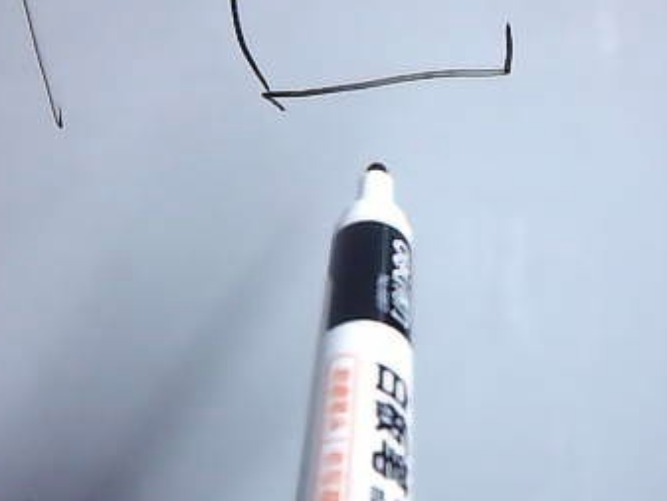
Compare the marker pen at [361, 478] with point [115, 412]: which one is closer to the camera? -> The marker pen at [361, 478]
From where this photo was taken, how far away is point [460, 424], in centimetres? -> 41.3 centimetres
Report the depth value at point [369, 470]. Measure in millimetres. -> 109 millimetres
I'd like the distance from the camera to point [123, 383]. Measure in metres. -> 0.440 metres
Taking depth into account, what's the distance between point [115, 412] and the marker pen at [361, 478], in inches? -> 14.3 inches
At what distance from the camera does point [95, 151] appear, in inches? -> 14.7 inches
